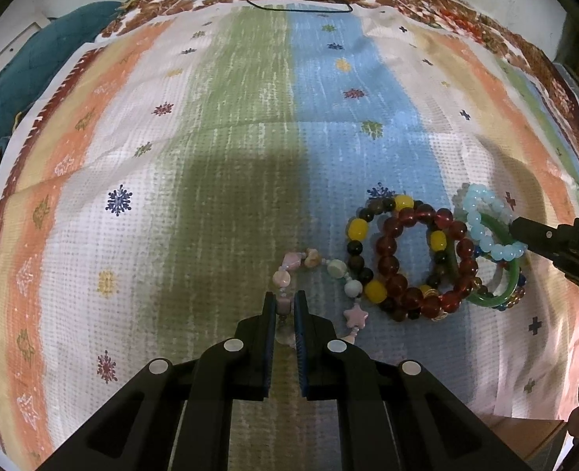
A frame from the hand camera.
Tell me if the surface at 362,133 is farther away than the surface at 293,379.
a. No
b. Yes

b

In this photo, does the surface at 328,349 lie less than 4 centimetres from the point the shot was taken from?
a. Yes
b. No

b

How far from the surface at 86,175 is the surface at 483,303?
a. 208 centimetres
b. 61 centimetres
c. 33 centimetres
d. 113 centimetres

c

